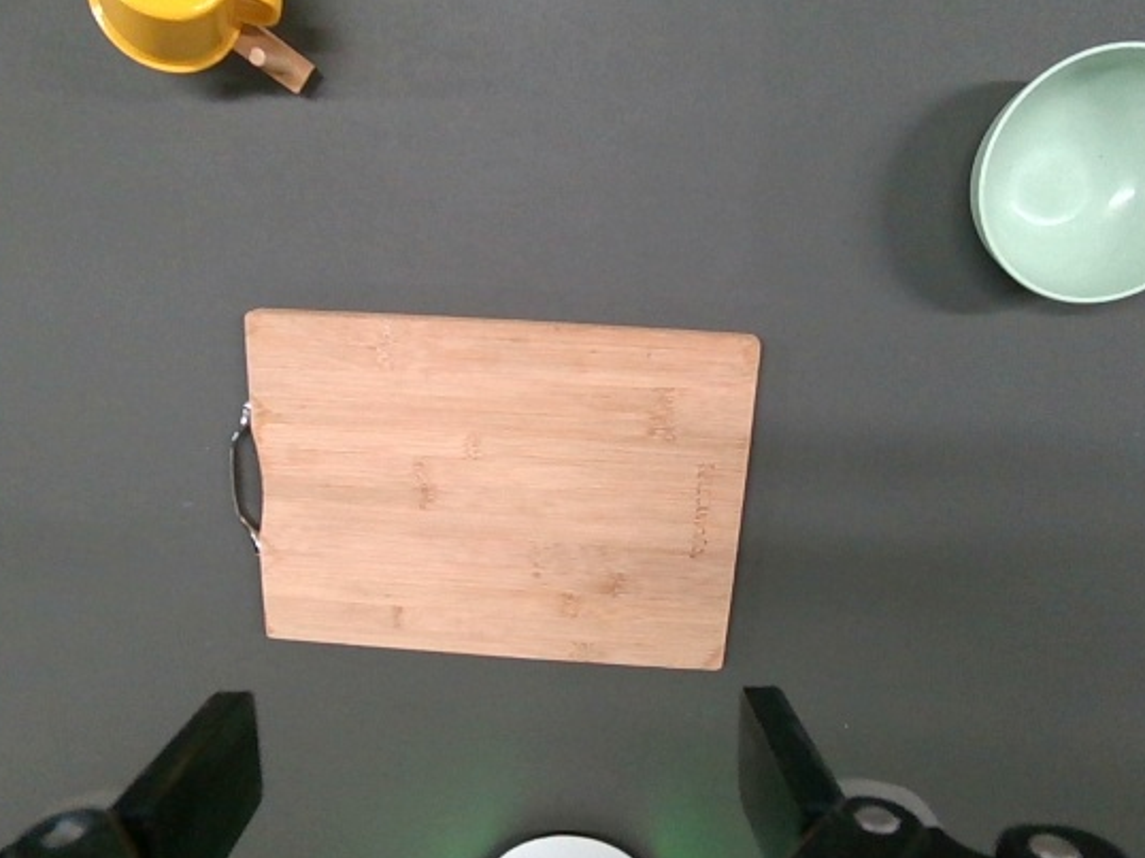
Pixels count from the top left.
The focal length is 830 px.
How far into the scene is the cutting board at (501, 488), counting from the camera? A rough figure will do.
Somewhere near 22 inches.

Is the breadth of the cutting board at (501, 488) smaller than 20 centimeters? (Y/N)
N.

